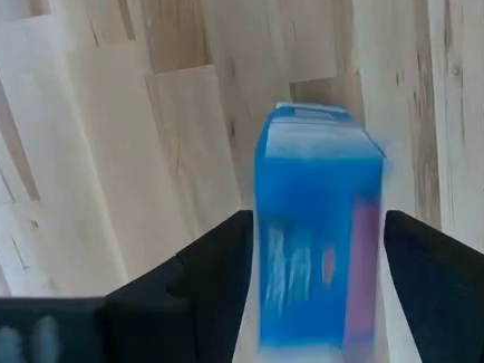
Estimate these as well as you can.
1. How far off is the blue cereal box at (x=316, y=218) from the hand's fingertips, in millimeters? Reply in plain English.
Right now, the blue cereal box at (x=316, y=218) is 5 mm from the gripper tips.
